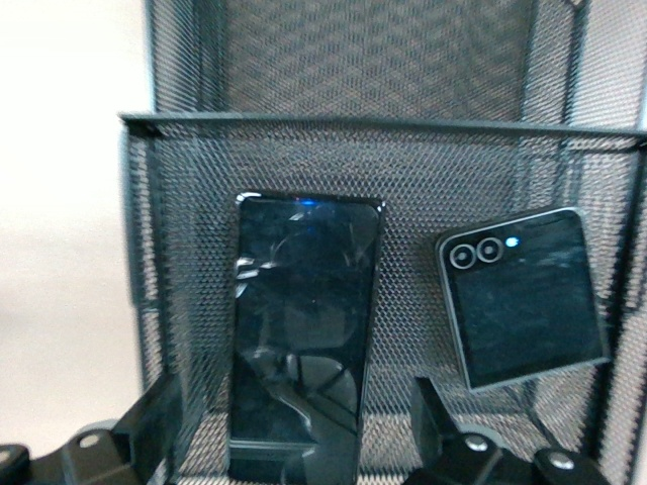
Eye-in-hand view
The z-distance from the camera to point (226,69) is 0.298 metres.
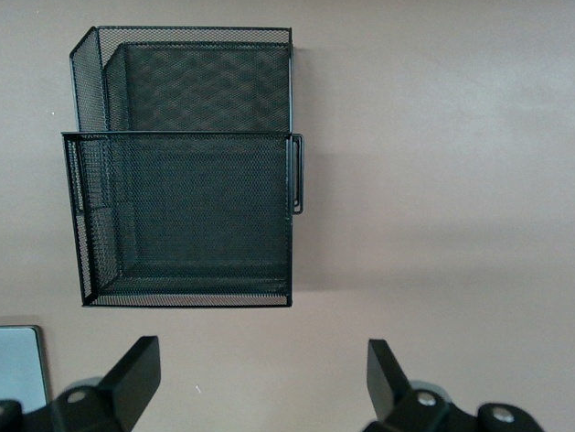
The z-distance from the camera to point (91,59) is 0.423 metres.
